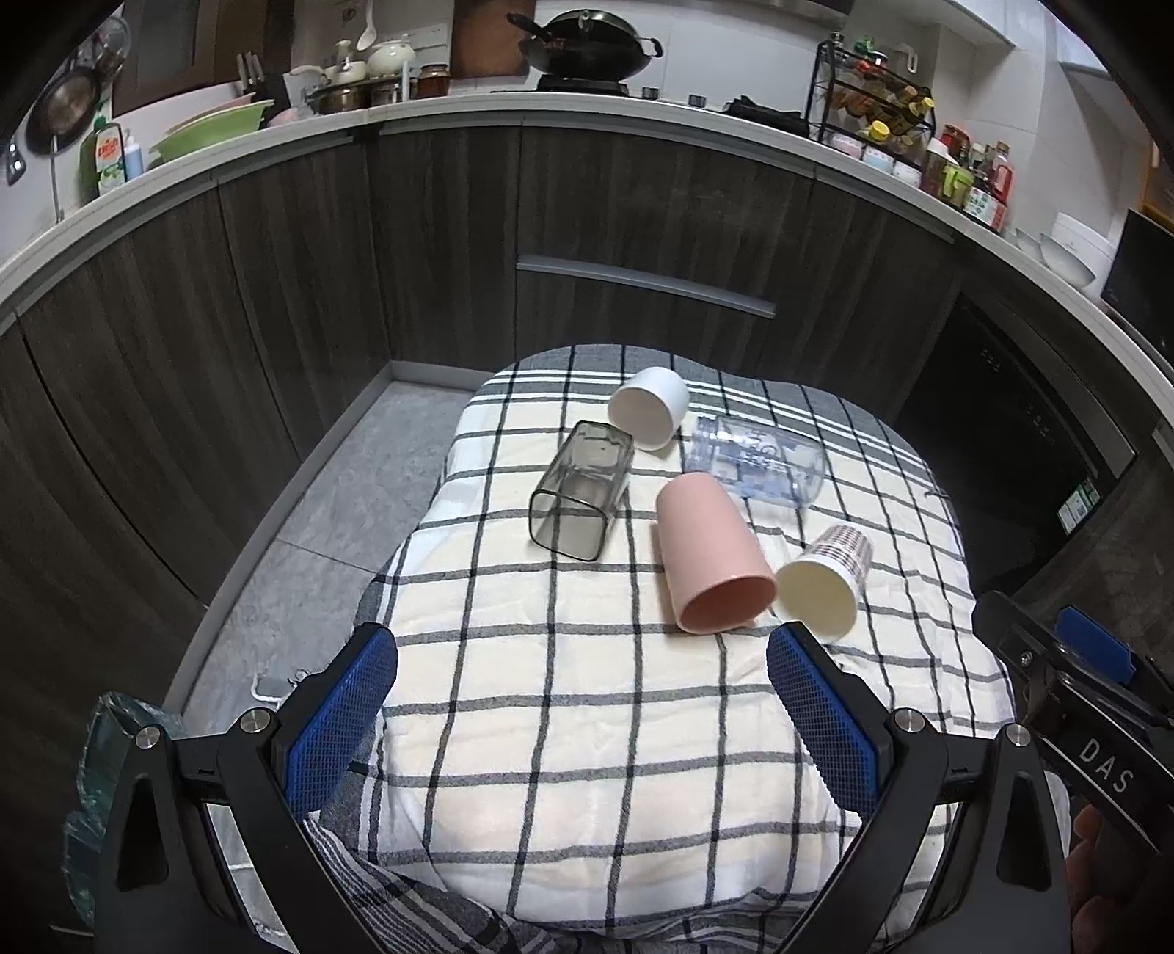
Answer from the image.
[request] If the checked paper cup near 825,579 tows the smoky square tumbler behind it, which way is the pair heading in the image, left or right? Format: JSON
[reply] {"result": "right"}
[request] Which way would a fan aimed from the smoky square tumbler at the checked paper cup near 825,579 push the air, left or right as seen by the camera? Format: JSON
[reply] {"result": "right"}
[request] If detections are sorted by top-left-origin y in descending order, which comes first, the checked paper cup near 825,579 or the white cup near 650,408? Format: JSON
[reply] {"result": "the checked paper cup"}
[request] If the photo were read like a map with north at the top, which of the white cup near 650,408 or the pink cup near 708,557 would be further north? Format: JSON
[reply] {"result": "the white cup"}
